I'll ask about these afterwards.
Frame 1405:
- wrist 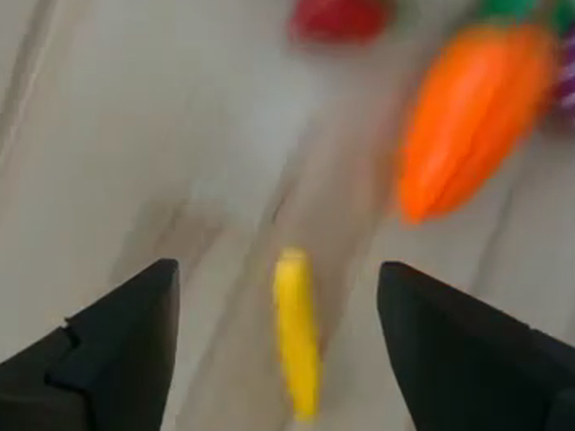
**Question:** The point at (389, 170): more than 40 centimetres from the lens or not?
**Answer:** no

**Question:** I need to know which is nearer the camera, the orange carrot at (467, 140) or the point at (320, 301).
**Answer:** orange carrot at (467, 140)

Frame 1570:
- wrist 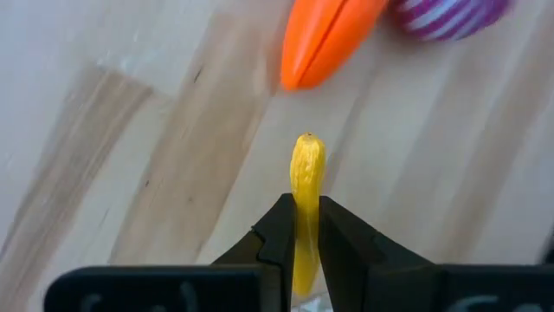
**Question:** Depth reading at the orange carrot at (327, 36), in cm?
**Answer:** 11.0

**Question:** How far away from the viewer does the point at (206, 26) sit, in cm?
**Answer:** 13.1

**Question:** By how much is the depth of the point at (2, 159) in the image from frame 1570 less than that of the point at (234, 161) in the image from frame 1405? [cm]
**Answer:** 8.2

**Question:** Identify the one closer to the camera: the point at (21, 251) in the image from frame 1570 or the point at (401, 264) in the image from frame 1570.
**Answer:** point at (401, 264) in the image from frame 1570

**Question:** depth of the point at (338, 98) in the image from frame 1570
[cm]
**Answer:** 15.6

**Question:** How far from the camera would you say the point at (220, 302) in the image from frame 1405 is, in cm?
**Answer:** 18.9

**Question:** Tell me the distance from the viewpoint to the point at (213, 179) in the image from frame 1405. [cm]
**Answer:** 18.8

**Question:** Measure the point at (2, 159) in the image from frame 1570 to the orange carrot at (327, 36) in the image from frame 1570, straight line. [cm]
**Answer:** 13.7

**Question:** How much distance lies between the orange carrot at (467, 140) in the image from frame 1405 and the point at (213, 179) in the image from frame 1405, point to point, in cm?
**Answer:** 8.4

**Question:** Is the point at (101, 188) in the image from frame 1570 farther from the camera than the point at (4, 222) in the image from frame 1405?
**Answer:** no

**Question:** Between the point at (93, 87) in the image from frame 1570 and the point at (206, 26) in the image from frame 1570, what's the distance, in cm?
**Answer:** 5.6

